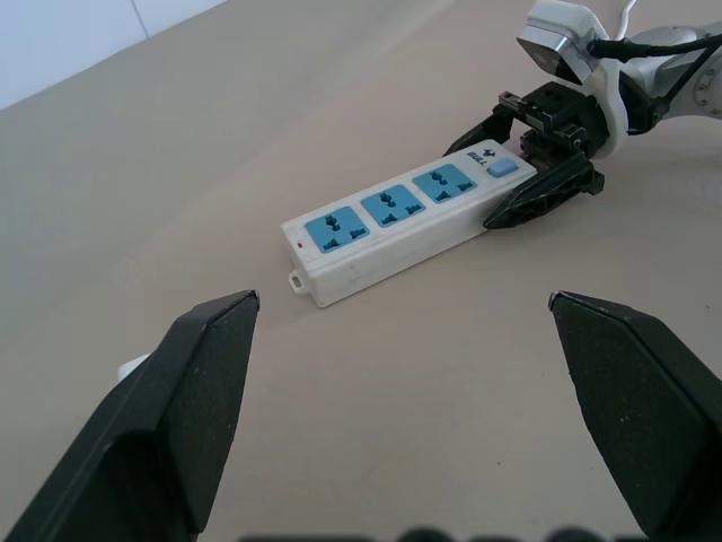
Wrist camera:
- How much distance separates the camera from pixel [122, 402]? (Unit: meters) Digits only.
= 0.061
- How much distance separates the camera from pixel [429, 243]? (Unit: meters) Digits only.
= 0.287
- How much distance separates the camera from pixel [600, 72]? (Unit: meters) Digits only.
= 0.272
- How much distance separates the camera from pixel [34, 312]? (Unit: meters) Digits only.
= 0.304
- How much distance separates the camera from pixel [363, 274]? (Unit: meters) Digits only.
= 0.278
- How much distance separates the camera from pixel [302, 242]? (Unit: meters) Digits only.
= 0.277
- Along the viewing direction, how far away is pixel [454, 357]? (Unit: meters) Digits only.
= 0.246
